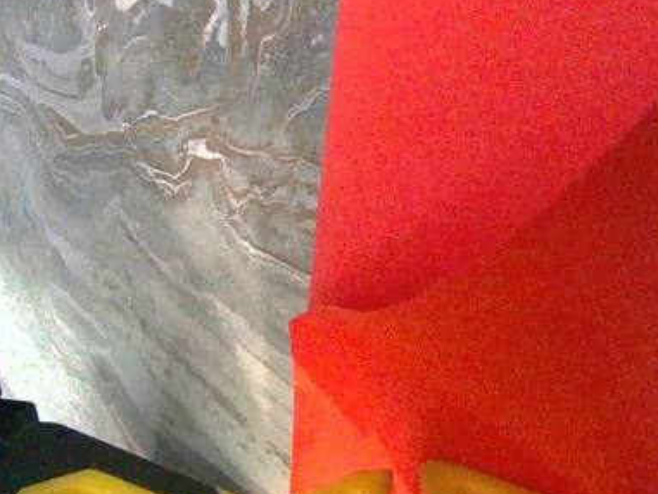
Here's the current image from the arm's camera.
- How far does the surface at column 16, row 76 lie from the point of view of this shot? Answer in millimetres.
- About 184 mm.
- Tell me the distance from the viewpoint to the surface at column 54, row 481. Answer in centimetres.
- About 12.1 cm.
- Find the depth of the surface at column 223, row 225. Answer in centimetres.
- About 12.4 cm.
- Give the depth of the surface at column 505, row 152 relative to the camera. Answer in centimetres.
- About 7.5 cm.
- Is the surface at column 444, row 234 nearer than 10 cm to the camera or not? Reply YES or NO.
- YES.
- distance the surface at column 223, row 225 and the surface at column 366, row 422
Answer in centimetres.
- About 4.6 cm.
